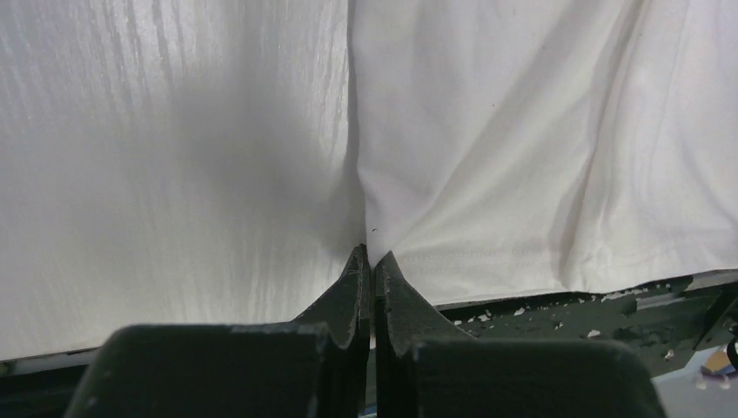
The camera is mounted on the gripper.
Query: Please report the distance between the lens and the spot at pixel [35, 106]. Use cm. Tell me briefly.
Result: Estimated at 9.6 centimetres.
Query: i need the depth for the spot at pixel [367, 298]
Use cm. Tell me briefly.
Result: That's 9.6 centimetres.
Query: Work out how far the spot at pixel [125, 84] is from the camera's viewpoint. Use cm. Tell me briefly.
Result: It's roughly 10.0 centimetres from the lens.
